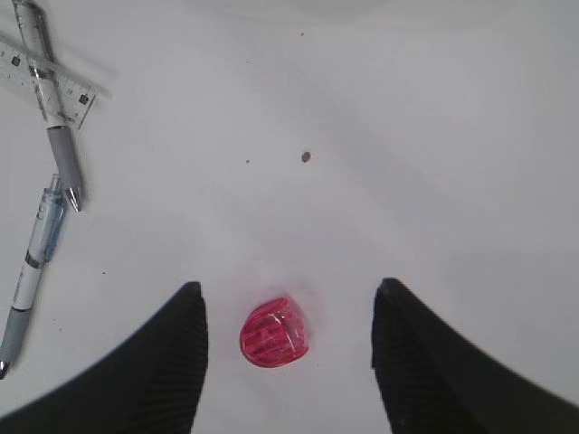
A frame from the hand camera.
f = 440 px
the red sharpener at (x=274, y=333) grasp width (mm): 45
